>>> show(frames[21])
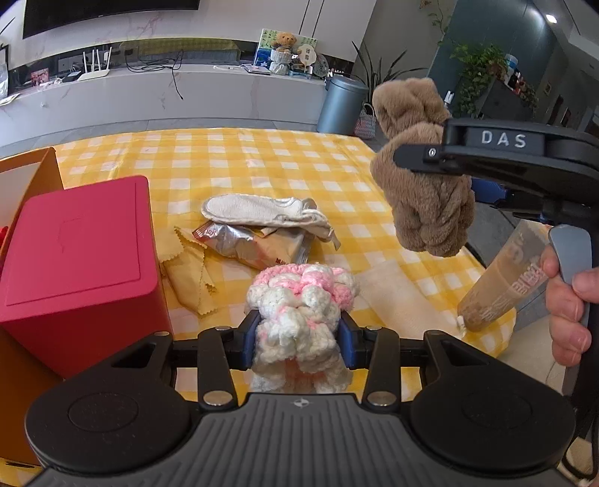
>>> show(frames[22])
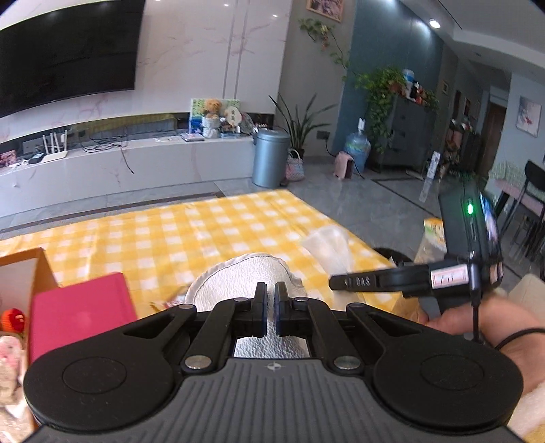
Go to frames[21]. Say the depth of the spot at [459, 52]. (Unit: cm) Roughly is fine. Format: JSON {"result_cm": 167}
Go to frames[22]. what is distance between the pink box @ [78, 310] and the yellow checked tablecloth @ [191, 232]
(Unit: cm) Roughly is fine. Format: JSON {"result_cm": 35}
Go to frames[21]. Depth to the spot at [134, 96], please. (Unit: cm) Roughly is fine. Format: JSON {"result_cm": 118}
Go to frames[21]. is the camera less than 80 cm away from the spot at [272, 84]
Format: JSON {"result": false}
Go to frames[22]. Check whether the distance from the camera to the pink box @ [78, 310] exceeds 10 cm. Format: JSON {"result": true}
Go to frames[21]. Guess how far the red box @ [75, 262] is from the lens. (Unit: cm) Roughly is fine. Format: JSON {"result_cm": 11}
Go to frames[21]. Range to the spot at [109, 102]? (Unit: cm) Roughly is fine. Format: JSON {"result_cm": 114}
